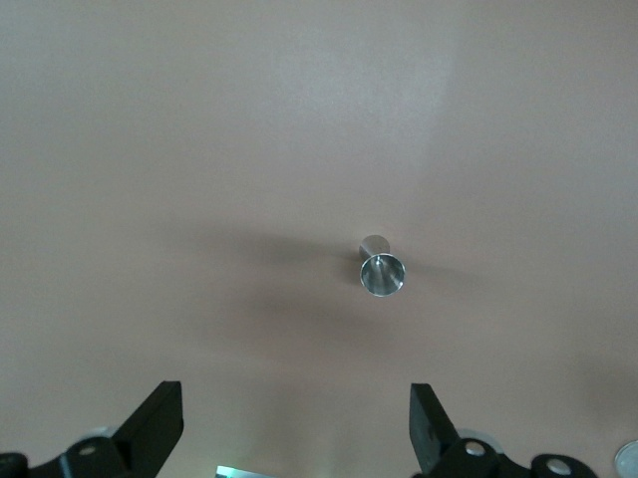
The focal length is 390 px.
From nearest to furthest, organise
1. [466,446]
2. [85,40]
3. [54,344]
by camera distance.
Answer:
[466,446], [85,40], [54,344]

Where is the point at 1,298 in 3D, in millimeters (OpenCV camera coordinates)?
(-468, 81, 557)

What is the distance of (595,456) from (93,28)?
92.3 cm

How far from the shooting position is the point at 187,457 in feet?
2.004

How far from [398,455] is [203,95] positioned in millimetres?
594

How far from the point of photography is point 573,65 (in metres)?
0.462

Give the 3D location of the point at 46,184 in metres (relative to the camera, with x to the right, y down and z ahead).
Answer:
(-0.374, -0.079, 0.517)

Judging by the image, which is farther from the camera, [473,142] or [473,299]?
[473,299]

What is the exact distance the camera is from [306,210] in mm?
514

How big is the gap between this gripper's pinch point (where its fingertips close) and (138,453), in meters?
0.067

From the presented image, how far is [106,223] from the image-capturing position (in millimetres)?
527

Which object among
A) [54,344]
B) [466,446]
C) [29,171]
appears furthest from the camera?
[54,344]

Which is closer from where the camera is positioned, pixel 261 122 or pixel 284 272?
pixel 261 122

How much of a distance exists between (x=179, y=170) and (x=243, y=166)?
85 mm

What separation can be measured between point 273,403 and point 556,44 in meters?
0.612

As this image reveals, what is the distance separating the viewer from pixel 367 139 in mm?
491

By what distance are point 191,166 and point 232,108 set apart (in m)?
0.093

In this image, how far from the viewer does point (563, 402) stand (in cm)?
56.7

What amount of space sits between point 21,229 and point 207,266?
0.265 m

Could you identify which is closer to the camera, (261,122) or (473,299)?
(261,122)

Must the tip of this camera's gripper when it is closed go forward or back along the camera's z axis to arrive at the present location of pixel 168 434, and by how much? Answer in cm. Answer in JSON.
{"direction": "back", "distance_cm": 2.6}

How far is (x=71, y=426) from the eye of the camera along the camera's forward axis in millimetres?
604

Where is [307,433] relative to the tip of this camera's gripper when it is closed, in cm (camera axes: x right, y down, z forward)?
(-1.3, 23.3, 42.9)

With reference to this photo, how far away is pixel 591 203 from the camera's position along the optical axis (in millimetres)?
499

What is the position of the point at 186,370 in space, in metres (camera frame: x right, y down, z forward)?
(-0.203, 0.192, 0.575)

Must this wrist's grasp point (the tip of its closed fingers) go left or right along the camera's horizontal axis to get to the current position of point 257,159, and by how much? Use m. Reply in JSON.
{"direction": "left", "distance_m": 0.074}

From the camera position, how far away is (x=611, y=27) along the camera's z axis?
0.452 meters
